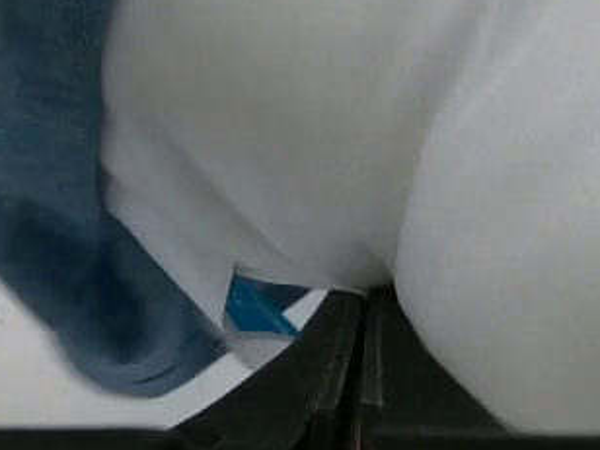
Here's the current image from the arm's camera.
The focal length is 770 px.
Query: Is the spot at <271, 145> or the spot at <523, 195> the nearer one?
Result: the spot at <523, 195>
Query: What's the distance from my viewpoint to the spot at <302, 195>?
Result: 12.7 centimetres
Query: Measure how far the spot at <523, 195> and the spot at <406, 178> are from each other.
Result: 1.9 centimetres
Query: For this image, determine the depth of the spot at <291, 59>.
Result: 12.2 centimetres
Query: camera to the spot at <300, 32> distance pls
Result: 12.1 centimetres
